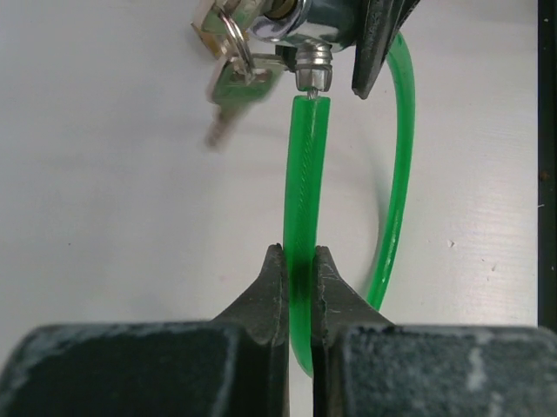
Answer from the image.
1. Guess how far pixel x=524, y=260 is from the lens. Report lengths in cm.
29.1cm
2. Tell me if pixel x=247, y=380 is beyond 2.1cm from the camera.
Yes
3. Does pixel x=70, y=56 appear deeper in the image than pixel x=11, y=314?
Yes
4. For this image, determine the depth of pixel x=321, y=135. Report lengths in cm.
11.3cm
